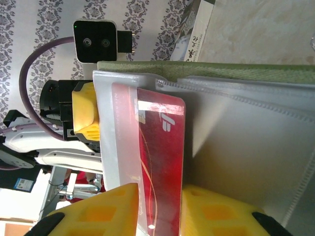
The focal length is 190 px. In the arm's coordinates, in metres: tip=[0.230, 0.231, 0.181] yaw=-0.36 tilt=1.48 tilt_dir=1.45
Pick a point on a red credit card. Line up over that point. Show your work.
Red credit card: pixel (162, 163)
Going straight down, the gripper lands at: (158, 193)
Offset right in the picture: about 0.020 m
Offset up in the picture: about 0.002 m
Picture right, in the arm's axes = (cos(yaw), sin(yaw)) = (cos(-0.36), sin(-0.36)) = (0.936, -0.352)
Picture up, in the arm's axes = (-sin(yaw), cos(yaw)) = (0.352, 0.936)
Move = offset right * picture right + offset up * picture up = 0.020 * (0.936, -0.352) + 0.002 * (0.352, 0.936) = (0.019, -0.005) m
Target = tip + move = (0.230, 0.231) + (0.019, -0.005) = (0.249, 0.226) m
Distance to move = sqrt(0.019^2 + (-0.005)^2) = 0.01965 m
Lined up to begin with (within 0.02 m)? 0.01965 < 0.02, so yes
